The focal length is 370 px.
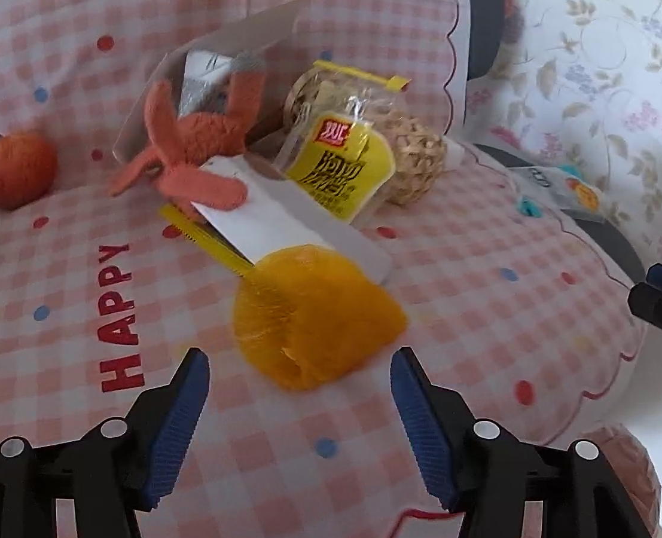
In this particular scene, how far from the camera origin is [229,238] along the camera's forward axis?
19.1 cm

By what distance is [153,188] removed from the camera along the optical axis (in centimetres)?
26.0

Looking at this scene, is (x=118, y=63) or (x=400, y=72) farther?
(x=400, y=72)

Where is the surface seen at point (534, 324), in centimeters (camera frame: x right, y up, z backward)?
(14.2, -3.9, -22.7)

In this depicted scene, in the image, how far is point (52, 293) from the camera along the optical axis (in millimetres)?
175

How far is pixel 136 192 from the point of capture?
0.26 meters

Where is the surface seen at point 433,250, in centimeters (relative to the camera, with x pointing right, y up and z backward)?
(7.5, 1.4, -26.3)

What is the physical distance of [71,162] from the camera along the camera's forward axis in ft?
0.93

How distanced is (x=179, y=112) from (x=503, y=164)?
15.46 inches

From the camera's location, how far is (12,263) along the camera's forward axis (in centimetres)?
18.6

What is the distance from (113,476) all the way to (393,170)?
0.25 metres

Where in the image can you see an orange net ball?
(313, 317)

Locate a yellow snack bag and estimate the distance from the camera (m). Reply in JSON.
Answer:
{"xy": [342, 168], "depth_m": 0.274}

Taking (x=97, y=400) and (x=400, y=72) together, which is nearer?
(x=97, y=400)

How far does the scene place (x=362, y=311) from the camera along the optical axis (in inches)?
7.01

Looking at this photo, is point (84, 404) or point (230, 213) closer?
point (84, 404)

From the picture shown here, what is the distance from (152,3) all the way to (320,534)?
0.37 m

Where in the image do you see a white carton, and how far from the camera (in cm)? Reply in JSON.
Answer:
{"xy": [289, 222], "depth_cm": 20.2}

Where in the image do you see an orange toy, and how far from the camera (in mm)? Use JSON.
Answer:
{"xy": [199, 138], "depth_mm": 210}

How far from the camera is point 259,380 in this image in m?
0.16

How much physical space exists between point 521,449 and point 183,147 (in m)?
0.21
